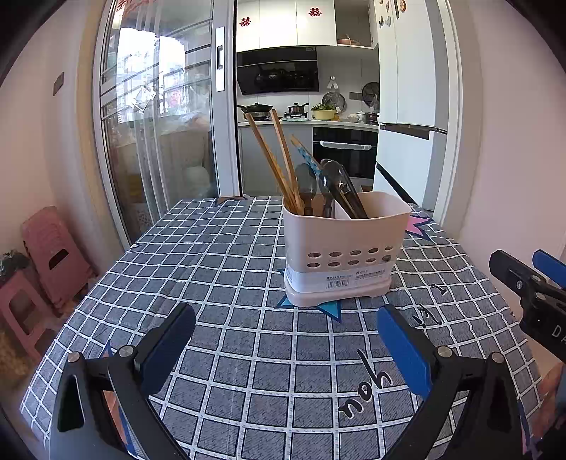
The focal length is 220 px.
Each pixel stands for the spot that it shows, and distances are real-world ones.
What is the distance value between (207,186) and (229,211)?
0.719ft

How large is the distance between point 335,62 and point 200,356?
262.6 cm

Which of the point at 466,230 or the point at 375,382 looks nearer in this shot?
the point at 375,382

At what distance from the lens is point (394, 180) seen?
0.951 metres

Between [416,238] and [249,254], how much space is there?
35.6 cm

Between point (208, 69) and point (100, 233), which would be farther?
point (100, 233)

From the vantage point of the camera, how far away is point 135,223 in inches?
34.51

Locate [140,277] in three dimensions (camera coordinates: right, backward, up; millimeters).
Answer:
(-266, -334, -64)

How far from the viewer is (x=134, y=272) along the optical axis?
0.345 meters

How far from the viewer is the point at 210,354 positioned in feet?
0.709

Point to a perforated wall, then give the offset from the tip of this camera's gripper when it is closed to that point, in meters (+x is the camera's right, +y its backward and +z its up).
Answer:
[345, 248], offset (0.067, -0.108, 0.028)

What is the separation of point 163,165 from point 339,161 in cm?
158.5

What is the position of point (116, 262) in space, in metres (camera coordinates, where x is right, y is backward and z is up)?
(-0.366, -0.368, -0.044)

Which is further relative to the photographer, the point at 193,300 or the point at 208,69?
the point at 208,69

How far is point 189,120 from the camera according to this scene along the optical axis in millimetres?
566

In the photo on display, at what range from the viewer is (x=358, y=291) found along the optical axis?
277 mm

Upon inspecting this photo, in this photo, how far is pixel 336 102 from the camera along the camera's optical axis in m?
1.970

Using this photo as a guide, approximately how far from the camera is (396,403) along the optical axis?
0.154m

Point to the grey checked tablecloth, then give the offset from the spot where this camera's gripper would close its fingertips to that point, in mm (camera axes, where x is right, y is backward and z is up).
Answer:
(230,269), offset (-91, -224, -11)
